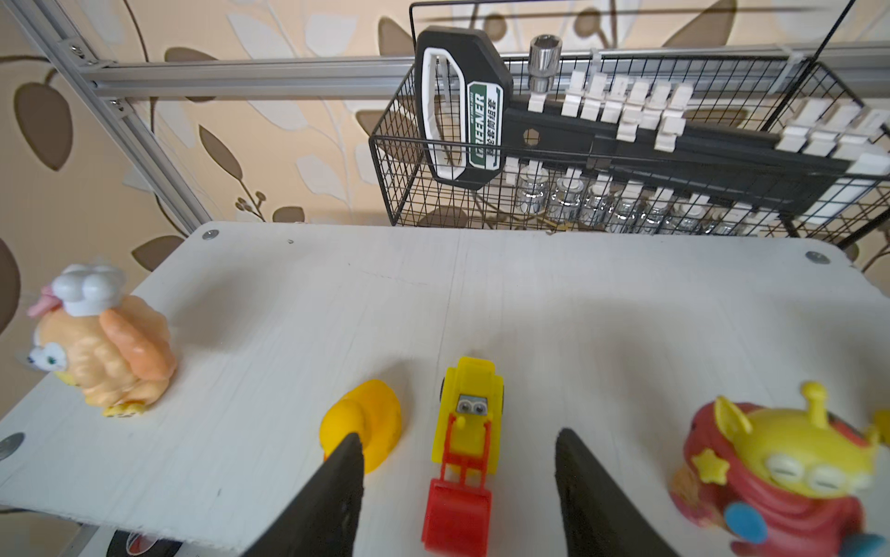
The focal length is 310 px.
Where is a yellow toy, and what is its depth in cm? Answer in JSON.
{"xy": [366, 412], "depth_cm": 15.0}
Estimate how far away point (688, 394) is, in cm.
15.5
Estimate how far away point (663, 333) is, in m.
0.177
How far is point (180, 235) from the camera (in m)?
0.605
